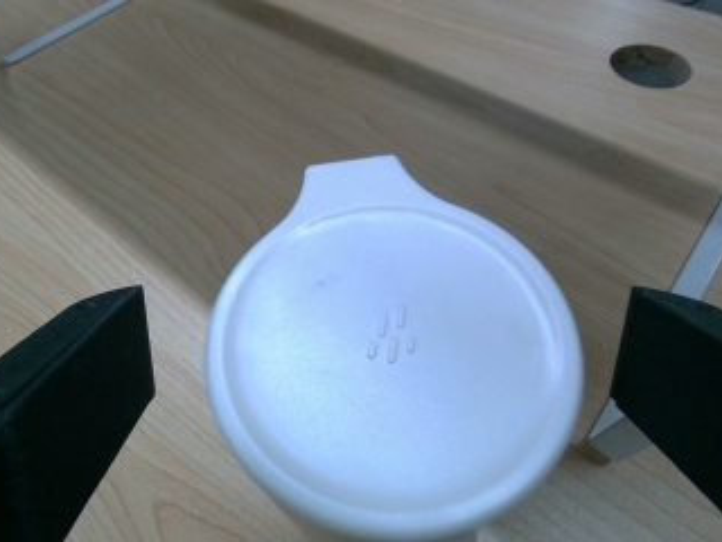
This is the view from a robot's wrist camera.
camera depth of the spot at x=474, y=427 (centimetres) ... 8
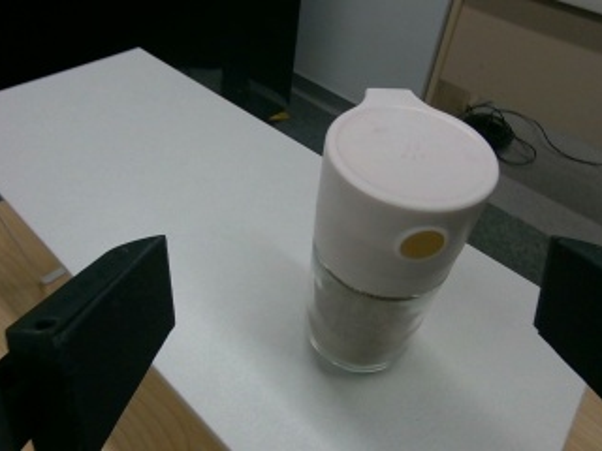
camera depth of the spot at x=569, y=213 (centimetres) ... 154
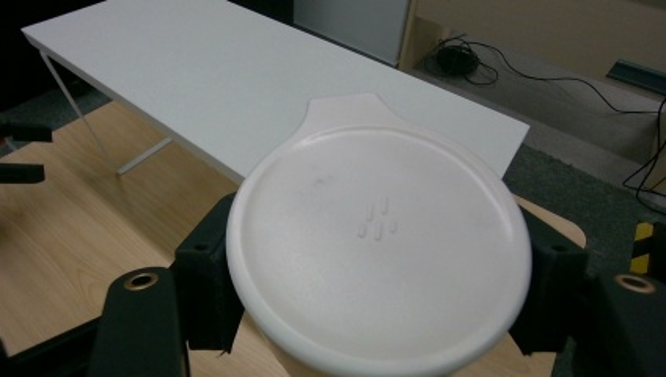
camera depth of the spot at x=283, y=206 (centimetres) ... 7
